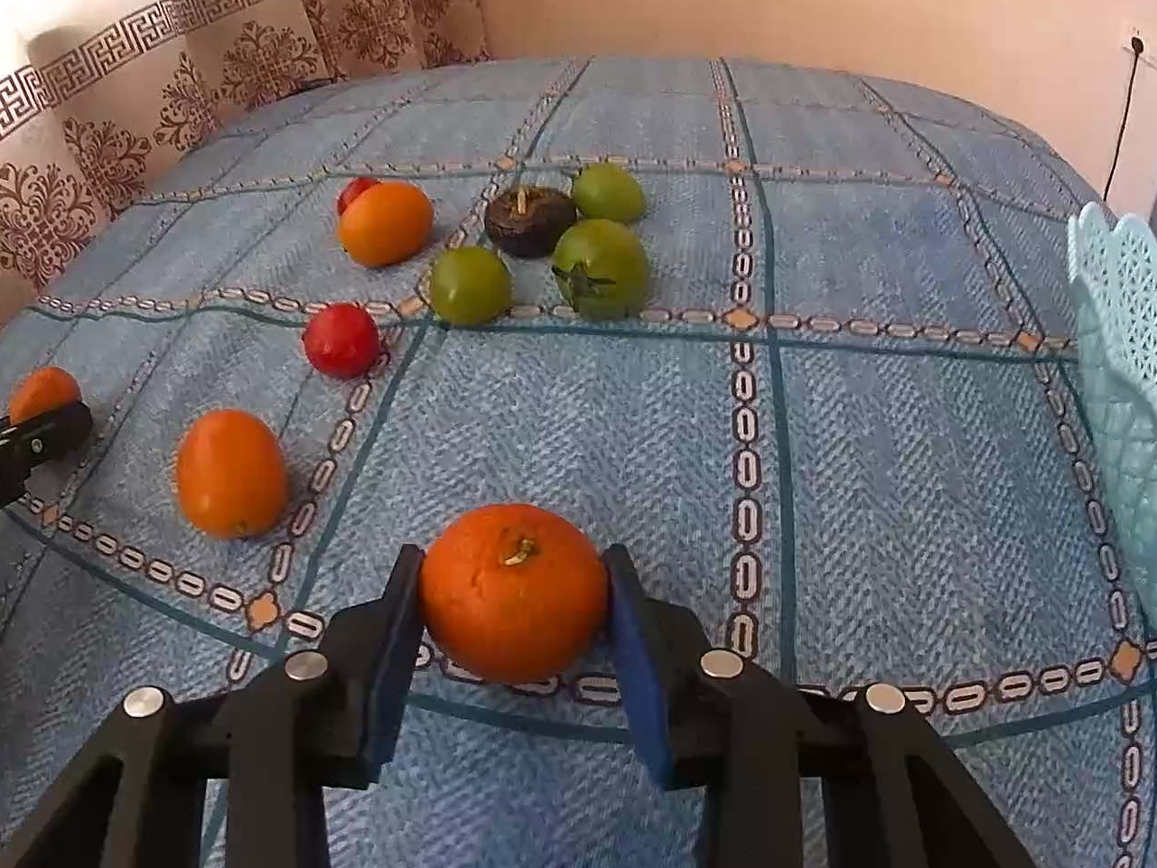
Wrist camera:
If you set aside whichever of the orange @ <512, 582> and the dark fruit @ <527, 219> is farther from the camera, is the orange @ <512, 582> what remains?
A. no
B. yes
B
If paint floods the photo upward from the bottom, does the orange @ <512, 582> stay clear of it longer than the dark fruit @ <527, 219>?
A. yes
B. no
B
